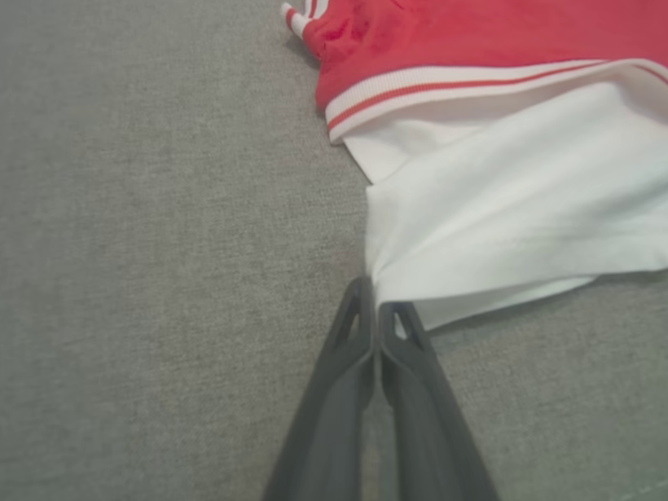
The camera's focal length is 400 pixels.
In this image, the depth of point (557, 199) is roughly 112 mm.
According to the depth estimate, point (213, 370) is 112 mm from the camera.
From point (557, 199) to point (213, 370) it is 109 mm.
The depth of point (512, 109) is 133 mm.
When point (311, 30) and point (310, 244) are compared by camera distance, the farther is point (311, 30).
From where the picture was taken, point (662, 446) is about 100 mm away.
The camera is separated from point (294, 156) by 146 mm.
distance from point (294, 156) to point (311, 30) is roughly 59 mm
